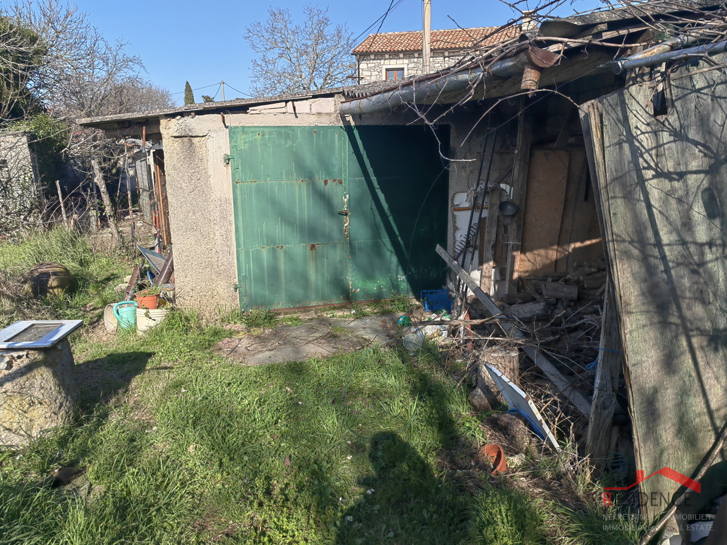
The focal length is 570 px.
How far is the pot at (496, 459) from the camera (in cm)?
309.0
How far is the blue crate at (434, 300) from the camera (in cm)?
629.0
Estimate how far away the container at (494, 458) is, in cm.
309.0
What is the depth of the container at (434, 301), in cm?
629.0
